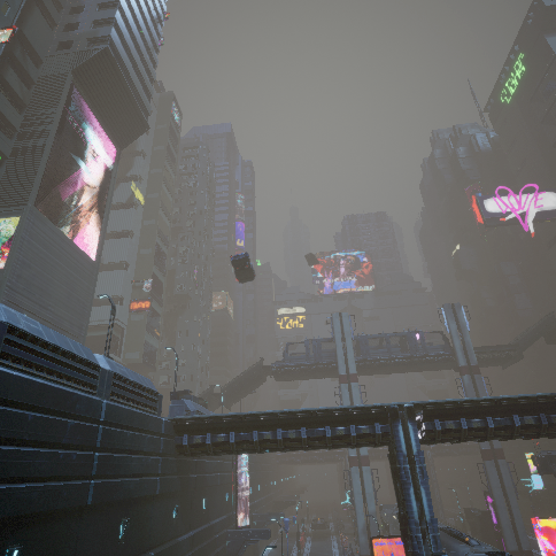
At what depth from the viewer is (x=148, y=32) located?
46.8 m

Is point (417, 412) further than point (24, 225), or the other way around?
point (24, 225)

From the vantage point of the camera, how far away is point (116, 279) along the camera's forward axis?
56.6 metres

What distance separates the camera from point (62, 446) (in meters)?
11.7

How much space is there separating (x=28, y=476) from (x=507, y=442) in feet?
234

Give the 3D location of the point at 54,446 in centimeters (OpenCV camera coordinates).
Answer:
(-718, 542, 1152)

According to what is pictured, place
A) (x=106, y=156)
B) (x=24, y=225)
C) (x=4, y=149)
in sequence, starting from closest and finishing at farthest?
(x=24, y=225) < (x=4, y=149) < (x=106, y=156)

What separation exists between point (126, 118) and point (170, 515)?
38.0 metres

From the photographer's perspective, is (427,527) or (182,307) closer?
(427,527)

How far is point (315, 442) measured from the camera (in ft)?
65.3

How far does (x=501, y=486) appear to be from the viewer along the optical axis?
37060 mm

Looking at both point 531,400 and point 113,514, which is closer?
point 113,514

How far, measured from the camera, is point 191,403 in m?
26.6

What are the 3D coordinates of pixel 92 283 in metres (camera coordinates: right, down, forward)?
(-17.02, 0.57, 33.50)

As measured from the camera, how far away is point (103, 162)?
41.1 meters

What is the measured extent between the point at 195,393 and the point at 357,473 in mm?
38043

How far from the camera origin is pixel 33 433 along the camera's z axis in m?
10.5

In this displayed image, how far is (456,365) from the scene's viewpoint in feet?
151

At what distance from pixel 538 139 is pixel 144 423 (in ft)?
277

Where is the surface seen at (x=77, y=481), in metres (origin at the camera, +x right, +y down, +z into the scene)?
(-6.82, 6.95, 12.14)

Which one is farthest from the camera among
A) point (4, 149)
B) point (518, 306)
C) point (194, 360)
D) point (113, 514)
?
point (518, 306)

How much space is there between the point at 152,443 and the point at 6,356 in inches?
372

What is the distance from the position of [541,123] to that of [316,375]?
2545 inches
